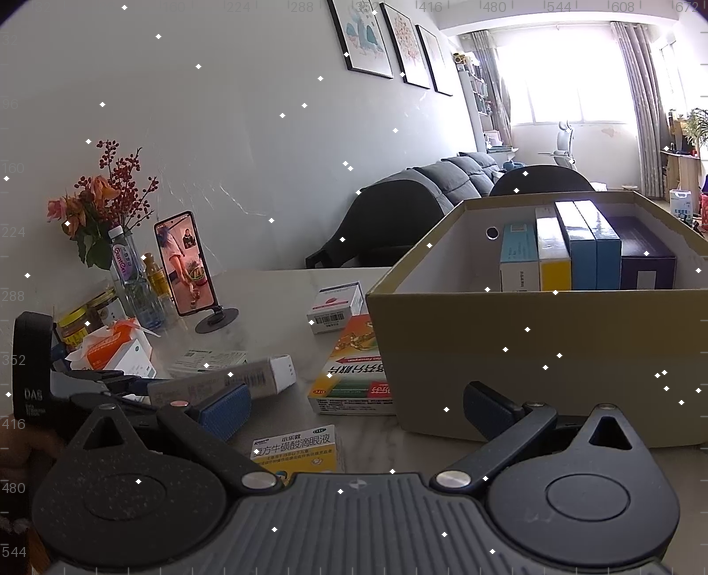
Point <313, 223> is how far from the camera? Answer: 124.9 centimeters
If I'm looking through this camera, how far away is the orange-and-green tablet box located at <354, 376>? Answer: 29.0 centimeters
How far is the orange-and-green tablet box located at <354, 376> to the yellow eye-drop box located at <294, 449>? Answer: 9.1 centimeters
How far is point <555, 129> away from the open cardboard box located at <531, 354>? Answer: 476.5 centimeters
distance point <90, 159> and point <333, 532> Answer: 90.4 centimeters
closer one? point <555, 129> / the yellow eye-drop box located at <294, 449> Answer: the yellow eye-drop box located at <294, 449>
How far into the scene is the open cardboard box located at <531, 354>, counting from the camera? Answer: 16.0 centimeters
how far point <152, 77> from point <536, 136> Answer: 453.7 centimeters
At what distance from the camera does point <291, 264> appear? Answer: 116.7 centimeters
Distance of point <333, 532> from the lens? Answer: 4.3 centimeters
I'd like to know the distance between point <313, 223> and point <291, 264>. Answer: 20.1 centimeters
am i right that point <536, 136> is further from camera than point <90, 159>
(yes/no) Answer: yes
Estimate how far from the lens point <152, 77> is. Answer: 62.9 centimeters
